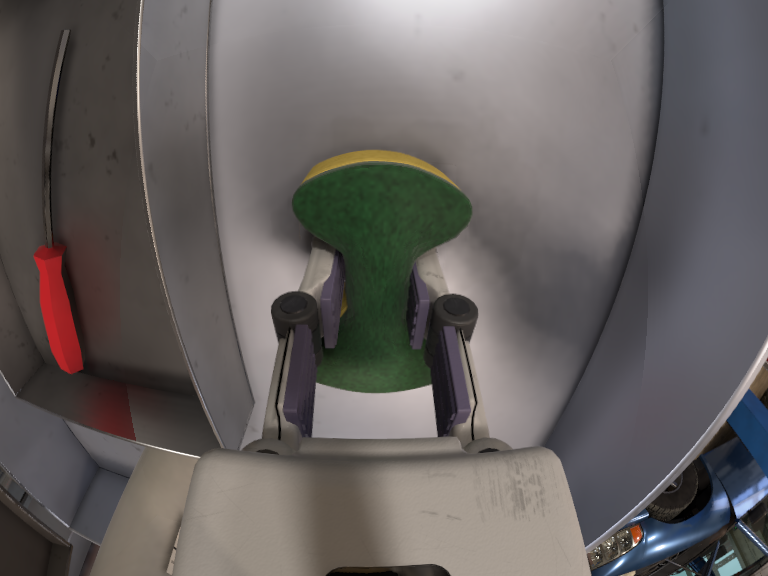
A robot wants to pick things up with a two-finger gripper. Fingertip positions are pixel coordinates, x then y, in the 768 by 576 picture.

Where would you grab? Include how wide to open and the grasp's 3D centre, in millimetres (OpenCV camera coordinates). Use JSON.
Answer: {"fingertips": [[38, 244], [79, 261]], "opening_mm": 43, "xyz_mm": [-195, -21, 133]}

